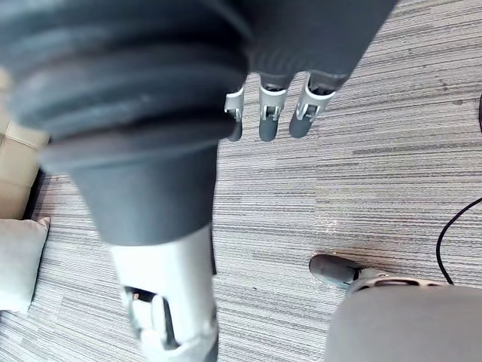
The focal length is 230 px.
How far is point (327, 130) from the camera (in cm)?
63.1
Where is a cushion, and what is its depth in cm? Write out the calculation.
Pixel: (22, 237)
Endpoints: (24, 220), (24, 312)
Size in the image = 312 − 220 = 92 px
True size ≈ 41.2 cm
Depth = focal length × true size / size in the image = 230 × 41.2 / 92 = 103.0 cm
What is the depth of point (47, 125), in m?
0.052
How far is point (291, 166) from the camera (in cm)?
64.9
